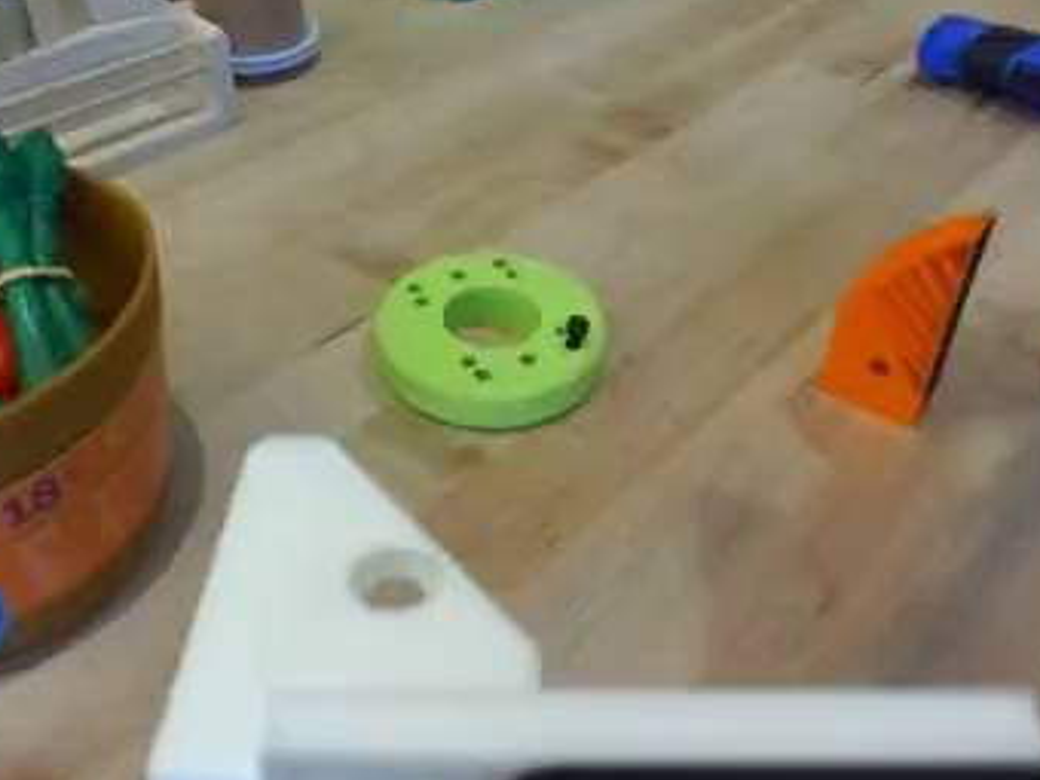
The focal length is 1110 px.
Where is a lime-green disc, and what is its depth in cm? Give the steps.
Pixel: (490, 334)
Endpoints: (374, 341), (604, 341)
Span in pixels = 604 - 374 = 230 px
Actual span ~ 8.6 cm
Distance from the camera = focal length * actual span / span in pixels = 1110 * 8.6 / 230 = 41.5 cm
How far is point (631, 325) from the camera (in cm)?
45.8
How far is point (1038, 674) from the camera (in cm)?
33.6
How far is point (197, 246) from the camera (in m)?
0.486
